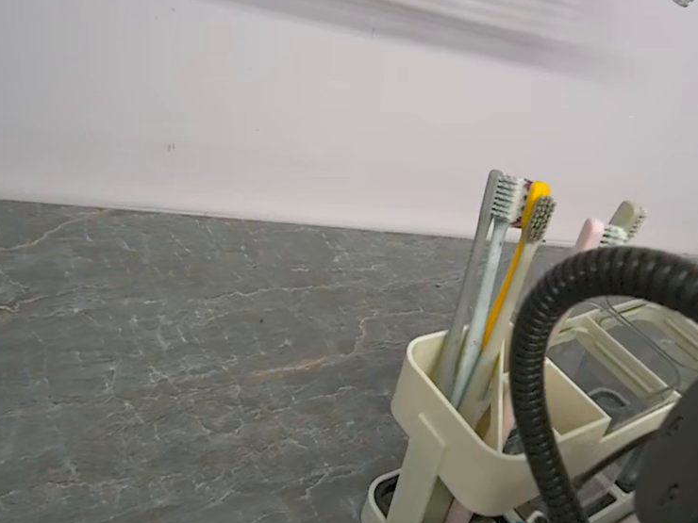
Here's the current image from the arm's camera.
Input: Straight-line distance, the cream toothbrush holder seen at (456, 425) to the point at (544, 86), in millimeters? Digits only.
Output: 455
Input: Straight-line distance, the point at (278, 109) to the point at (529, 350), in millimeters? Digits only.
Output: 473
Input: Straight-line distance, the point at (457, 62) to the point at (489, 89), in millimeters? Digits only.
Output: 43
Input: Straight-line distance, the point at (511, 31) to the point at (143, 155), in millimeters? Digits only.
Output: 347
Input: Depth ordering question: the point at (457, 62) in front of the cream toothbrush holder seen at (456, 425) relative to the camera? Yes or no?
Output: no
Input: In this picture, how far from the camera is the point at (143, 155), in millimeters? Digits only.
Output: 587
